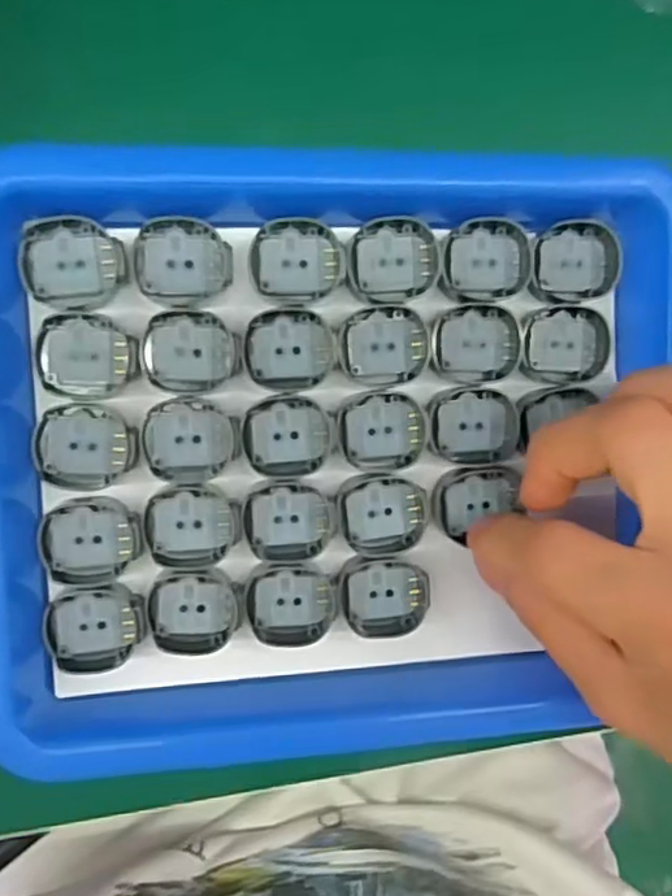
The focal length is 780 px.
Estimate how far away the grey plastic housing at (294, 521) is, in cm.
23.8
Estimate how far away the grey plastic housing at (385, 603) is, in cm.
24.5
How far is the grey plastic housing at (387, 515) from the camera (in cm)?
24.2
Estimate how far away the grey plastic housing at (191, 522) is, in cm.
23.4
